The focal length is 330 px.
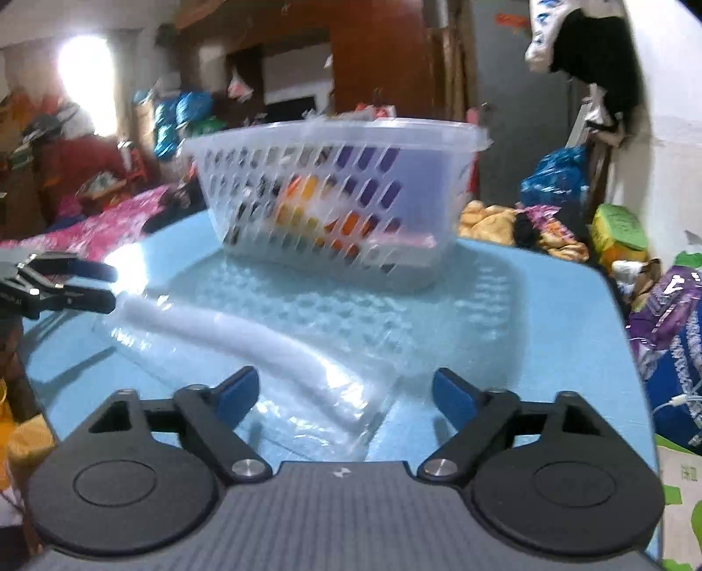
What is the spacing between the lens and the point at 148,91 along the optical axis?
2.616 m

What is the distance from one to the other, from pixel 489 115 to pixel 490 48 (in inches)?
22.27

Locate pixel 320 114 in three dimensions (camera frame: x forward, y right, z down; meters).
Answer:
(2.596, -0.236, -1.592)

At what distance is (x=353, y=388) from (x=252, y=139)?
19.6cm

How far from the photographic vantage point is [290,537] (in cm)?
3.7

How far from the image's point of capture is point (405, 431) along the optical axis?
0.488 feet

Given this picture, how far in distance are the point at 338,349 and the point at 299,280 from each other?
0.100m

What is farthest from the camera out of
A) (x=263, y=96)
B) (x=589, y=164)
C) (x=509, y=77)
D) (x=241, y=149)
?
(x=263, y=96)

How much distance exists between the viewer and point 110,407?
0.064m

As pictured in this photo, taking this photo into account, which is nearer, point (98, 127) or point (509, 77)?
point (509, 77)

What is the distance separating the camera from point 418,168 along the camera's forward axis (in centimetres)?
20.0

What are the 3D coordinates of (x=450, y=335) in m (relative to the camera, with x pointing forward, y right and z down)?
(0.210, 0.069, 0.028)

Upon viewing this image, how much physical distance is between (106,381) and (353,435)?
171 millimetres

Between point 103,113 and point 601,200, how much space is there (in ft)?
13.478

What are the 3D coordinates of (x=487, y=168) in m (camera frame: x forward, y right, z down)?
(2.290, 1.110, -0.995)

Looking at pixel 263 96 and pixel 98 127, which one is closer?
pixel 98 127

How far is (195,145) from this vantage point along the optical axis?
10.41 inches

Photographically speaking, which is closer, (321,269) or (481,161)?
(321,269)

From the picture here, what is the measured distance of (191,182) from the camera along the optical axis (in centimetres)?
138.1

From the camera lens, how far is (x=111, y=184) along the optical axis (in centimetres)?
221.3

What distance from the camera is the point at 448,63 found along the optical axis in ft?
6.658

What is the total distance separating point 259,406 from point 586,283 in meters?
0.309

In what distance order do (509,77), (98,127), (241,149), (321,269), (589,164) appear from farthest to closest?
(98,127)
(509,77)
(589,164)
(321,269)
(241,149)
